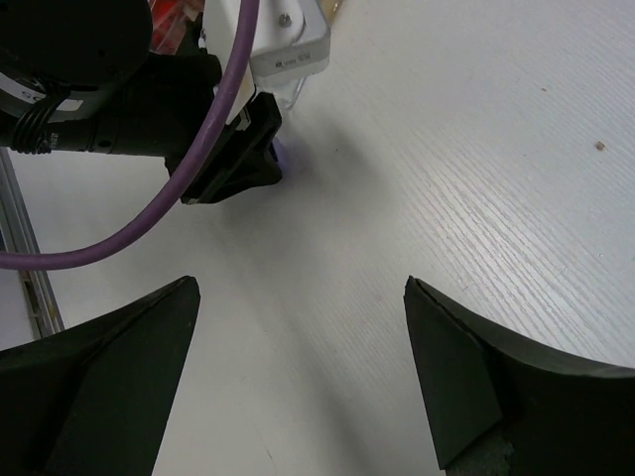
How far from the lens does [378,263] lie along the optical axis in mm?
299

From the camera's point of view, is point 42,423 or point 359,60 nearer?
point 42,423

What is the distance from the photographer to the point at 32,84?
0.14 meters

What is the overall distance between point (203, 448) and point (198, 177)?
22.8 cm

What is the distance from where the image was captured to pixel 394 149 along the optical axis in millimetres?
311

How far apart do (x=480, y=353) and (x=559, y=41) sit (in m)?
0.29

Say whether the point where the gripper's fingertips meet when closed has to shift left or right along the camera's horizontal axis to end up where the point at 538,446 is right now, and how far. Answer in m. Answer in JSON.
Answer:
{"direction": "right", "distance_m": 0.043}

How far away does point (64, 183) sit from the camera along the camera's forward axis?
1.506ft

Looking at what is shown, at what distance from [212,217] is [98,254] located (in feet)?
0.67

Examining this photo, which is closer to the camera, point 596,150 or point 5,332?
point 596,150

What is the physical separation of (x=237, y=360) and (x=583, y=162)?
11.78 inches

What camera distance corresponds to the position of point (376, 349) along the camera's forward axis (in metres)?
0.29

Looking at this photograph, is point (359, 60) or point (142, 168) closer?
point (359, 60)

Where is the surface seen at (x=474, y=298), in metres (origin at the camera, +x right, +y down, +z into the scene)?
(0.109, 0.038, 0.268)

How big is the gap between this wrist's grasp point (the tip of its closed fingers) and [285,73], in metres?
0.11

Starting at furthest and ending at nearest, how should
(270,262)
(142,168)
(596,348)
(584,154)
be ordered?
(142,168), (270,262), (584,154), (596,348)

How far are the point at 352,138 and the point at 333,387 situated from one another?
0.20 metres

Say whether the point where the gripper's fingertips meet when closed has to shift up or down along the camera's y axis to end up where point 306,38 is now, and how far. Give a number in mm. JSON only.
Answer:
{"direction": "up", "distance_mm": 112}

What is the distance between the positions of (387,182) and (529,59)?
5.35 inches

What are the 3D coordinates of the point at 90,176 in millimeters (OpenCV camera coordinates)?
(-262, -78, 444)

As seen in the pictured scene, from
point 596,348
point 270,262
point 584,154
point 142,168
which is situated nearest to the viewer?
point 596,348

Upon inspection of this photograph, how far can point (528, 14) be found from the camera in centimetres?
29.0

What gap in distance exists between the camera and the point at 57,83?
0.444 feet

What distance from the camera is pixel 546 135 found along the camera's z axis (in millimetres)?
270

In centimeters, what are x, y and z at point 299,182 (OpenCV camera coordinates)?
(-1.6, -5.3, 33.8)

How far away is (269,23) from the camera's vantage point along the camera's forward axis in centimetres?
17.4

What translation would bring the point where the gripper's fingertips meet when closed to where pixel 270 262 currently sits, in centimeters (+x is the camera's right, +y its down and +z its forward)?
(-3.4, -0.1, 18.5)
